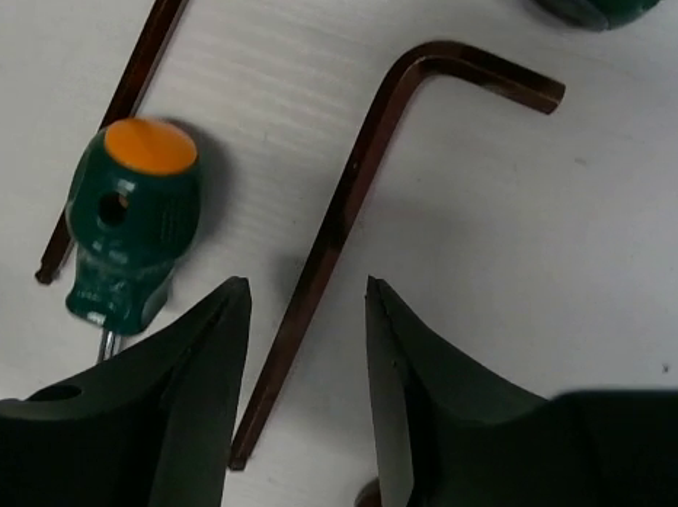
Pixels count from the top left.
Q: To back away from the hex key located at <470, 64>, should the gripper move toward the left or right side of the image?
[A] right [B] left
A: [B]
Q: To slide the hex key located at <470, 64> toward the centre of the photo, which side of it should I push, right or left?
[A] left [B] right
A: [B]
